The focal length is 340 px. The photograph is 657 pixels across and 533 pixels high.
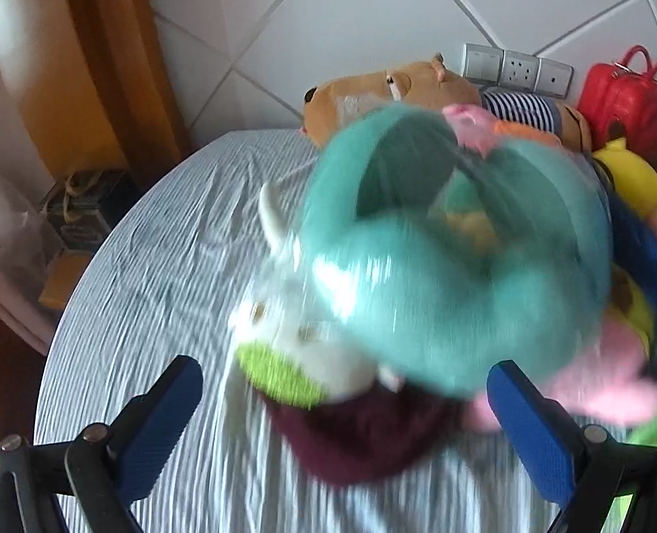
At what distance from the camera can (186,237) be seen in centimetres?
49.4

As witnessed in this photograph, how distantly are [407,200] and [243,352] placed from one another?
18.9 centimetres

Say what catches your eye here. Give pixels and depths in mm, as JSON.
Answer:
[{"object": "striped bed", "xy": [163, 286], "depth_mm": 440}, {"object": "teal plush toy", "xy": [454, 270], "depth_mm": 190}]

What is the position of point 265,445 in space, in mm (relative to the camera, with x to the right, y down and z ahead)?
(-65, 181, 310)

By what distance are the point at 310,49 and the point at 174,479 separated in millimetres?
734

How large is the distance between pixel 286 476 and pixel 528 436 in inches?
11.14

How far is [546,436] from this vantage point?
6.8 centimetres

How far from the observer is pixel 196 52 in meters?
0.592

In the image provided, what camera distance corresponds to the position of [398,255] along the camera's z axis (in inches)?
7.66

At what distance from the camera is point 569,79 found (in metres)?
0.520

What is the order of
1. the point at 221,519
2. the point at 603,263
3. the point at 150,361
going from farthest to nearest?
1. the point at 150,361
2. the point at 221,519
3. the point at 603,263

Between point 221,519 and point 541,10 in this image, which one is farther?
point 541,10

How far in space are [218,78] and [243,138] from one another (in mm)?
165

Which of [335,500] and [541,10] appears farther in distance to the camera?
[541,10]

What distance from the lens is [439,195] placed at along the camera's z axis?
227mm

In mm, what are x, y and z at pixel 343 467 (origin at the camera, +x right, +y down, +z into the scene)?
(11, 171, 257)

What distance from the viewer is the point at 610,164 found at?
0.363 m

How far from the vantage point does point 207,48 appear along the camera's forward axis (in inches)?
23.07
